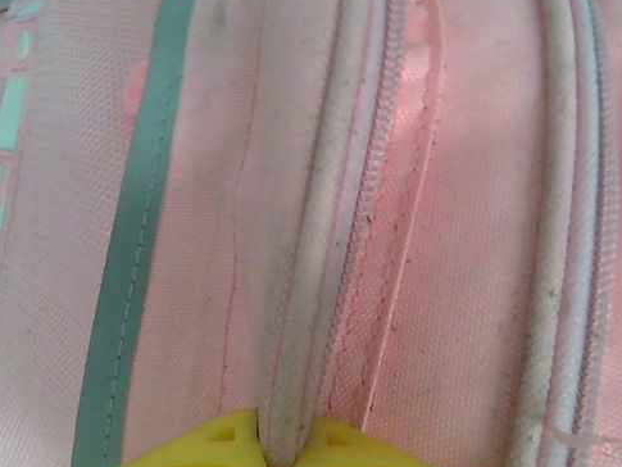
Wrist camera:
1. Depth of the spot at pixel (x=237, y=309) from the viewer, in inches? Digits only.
4.2
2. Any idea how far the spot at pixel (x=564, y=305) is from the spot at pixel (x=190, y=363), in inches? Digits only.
3.1
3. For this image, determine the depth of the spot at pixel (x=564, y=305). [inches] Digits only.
3.8
